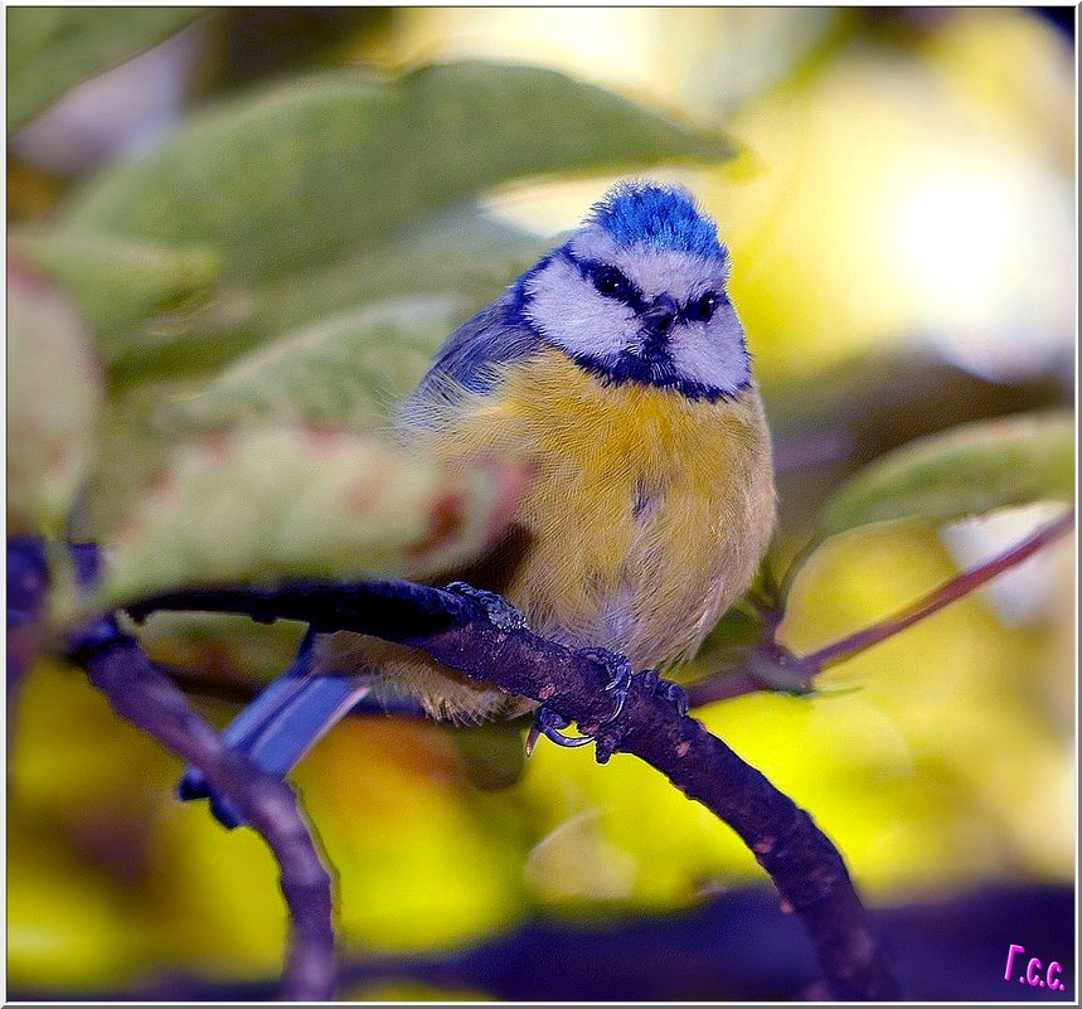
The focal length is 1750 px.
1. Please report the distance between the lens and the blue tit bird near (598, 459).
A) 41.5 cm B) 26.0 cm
B) 26.0 cm
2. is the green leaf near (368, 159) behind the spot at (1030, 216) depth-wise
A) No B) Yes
A) No
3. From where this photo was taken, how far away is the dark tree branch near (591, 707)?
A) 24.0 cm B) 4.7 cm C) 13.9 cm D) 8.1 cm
A) 24.0 cm
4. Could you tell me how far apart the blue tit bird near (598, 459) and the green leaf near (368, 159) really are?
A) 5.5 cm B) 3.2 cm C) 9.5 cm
A) 5.5 cm
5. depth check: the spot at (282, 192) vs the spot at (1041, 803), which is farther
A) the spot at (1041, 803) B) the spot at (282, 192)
A) the spot at (1041, 803)
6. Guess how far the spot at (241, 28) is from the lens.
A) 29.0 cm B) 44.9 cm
A) 29.0 cm
